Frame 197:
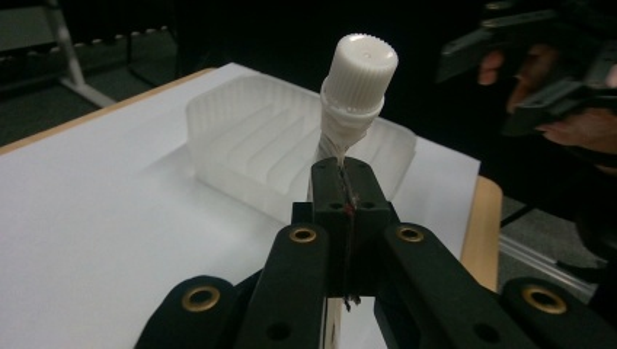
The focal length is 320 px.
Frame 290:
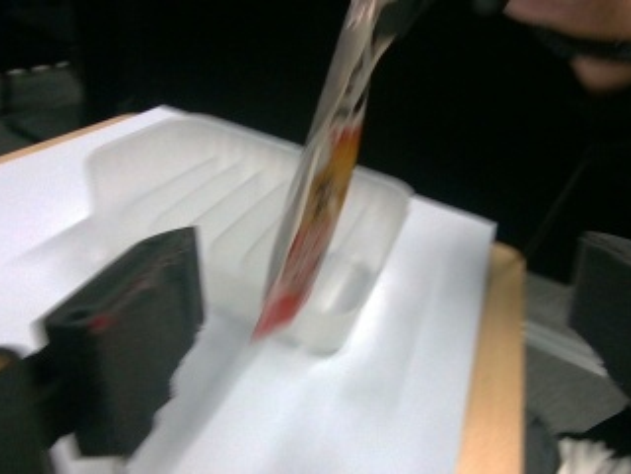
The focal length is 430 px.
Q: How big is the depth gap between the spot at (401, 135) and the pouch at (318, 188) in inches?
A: 34.1 in
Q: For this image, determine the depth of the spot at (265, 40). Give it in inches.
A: 43.2 in
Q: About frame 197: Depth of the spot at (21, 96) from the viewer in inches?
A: 59.1 in
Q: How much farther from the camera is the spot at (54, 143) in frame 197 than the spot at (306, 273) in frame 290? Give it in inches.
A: 7.4 in
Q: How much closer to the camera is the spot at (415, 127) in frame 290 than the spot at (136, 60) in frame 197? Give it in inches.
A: 37.6 in
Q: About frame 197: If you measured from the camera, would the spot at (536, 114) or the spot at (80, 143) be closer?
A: the spot at (536, 114)
